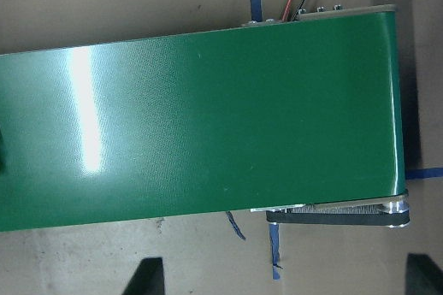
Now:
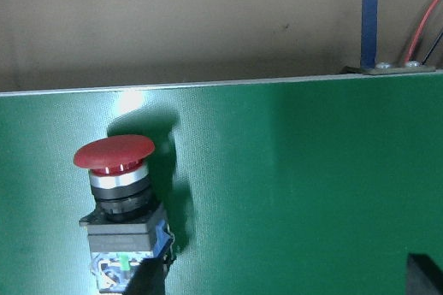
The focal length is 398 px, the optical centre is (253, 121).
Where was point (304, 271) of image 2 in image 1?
[211, 162]
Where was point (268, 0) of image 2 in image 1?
out of view
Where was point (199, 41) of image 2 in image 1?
[138, 20]
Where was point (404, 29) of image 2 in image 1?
[279, 4]
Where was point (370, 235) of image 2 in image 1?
[252, 133]
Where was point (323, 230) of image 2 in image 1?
[221, 132]
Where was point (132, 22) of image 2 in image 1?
[88, 9]
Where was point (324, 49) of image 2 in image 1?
[226, 21]
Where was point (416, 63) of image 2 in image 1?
[272, 19]
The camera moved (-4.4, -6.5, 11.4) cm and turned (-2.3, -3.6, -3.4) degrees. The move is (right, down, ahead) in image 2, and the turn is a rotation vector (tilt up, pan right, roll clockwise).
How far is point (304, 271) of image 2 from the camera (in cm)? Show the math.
In image 1: (211, 162)
Lens distortion: small
With the camera's turn undone = (211, 162) rotated by (2.3, 3.6, 3.4) degrees = (234, 144)
Parallax in y = 144 − 271 = -127 px
Pixels from centre = 144 − 121 = 23 px
Depth = (focal length × move down − pixels from centre × move ahead) ÷ parallax = (398 × (-6.5) − 23 × 11.4) ÷ (-127) = (-2587 − 262.2) ÷ (-127) = -2849.2 ÷ (-127) = 22.4 cm
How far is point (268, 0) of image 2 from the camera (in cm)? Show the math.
In image 1: out of view, so can't triangulate
Depth ≈ 26.9 cm
